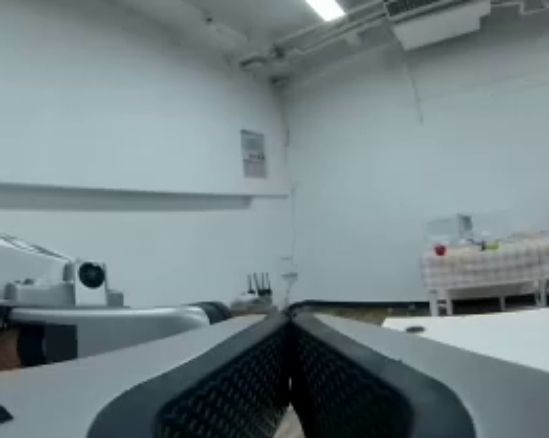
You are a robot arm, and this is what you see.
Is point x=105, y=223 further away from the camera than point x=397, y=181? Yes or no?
No
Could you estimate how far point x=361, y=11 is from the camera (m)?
It's 2.73 m away.
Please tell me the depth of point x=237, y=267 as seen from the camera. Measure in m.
That's 3.26 m.
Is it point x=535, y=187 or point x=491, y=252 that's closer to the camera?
Pretty sure it's point x=491, y=252.
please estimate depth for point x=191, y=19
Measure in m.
Close to 2.50 m.
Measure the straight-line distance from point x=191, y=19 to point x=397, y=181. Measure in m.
Looks like 2.67 m.
